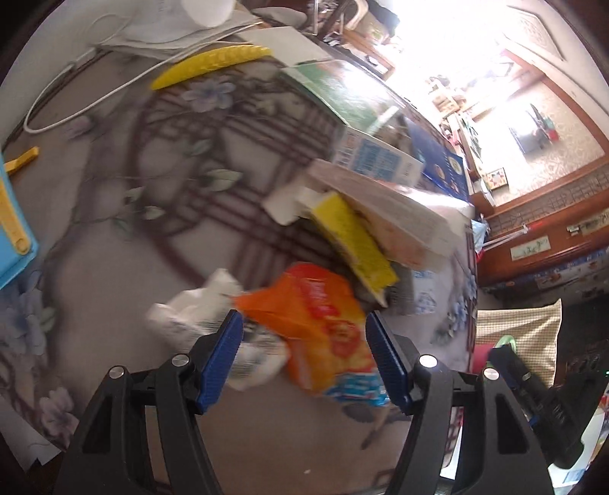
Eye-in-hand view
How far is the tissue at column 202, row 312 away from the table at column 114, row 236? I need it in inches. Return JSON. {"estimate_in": 4.1}
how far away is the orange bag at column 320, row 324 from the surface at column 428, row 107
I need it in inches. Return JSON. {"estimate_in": 166.9}
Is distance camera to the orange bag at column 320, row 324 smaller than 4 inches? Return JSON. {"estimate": false}
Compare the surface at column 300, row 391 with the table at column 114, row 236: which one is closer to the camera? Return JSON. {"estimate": "table at column 114, row 236"}
